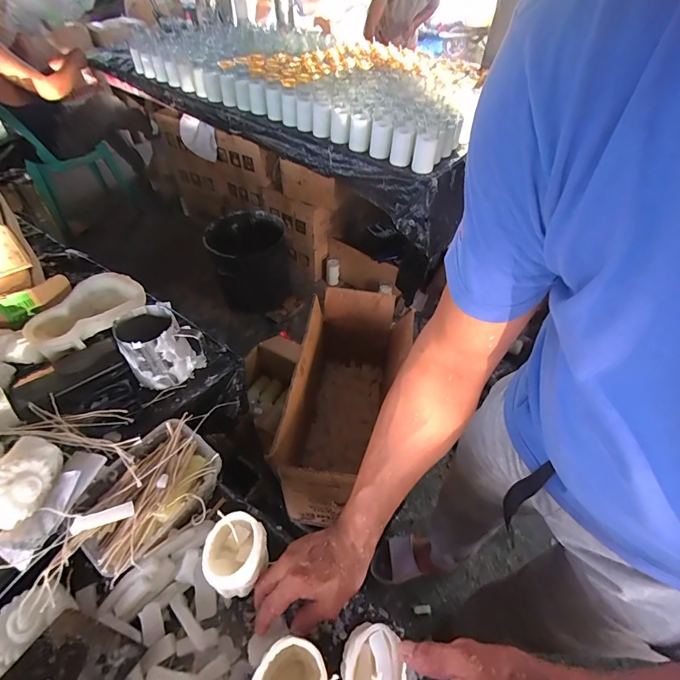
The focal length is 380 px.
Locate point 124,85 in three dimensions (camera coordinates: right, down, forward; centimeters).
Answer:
(-95.5, -112.7, 168.7)

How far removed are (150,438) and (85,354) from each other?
222 millimetres

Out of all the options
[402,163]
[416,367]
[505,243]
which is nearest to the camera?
[505,243]

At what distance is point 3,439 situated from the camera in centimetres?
51.6

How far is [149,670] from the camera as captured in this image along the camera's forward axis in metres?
0.409

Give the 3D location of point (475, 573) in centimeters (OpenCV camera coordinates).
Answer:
(37.7, 64.9, 105.6)

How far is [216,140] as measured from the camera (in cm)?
167.3

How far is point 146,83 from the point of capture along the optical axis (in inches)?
66.60

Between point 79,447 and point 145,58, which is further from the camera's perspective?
point 145,58

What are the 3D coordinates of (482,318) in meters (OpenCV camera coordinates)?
(0.124, -0.018, 0.331)

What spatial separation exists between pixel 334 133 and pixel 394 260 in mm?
555

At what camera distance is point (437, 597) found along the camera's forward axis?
40.62 inches

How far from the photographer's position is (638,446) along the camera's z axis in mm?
252

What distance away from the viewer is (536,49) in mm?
199

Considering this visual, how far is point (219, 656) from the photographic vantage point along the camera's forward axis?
419 millimetres

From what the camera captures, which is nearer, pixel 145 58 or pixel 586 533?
pixel 586 533

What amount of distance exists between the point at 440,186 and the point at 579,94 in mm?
1087

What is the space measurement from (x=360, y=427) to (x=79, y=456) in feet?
1.929

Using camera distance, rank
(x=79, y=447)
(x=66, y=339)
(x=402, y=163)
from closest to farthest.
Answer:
(x=79, y=447), (x=66, y=339), (x=402, y=163)

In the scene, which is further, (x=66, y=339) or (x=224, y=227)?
(x=224, y=227)

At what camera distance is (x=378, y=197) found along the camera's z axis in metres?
1.250

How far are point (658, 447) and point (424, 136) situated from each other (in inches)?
43.84

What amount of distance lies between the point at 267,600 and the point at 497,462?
34.0 cm
